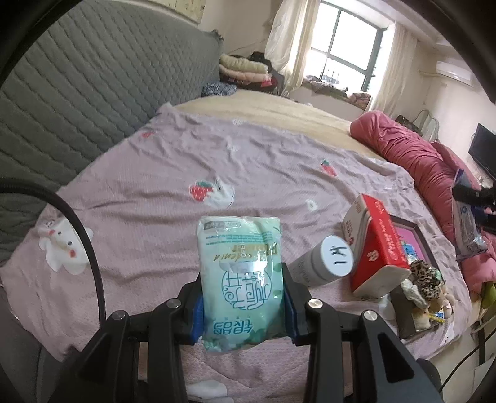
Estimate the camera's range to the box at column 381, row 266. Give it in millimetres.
The box at column 381, row 266 has a depth from the camera of 212 millimeters.
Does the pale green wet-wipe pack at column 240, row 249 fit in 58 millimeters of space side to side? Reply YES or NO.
YES
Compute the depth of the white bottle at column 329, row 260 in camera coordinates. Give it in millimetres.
From the viewpoint of this photo, the white bottle at column 329, row 260 is 182 millimeters away.
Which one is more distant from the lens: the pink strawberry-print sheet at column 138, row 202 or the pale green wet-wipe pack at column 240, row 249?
From the camera's viewpoint, the farther of the pink strawberry-print sheet at column 138, row 202 and the pale green wet-wipe pack at column 240, row 249 is the pink strawberry-print sheet.
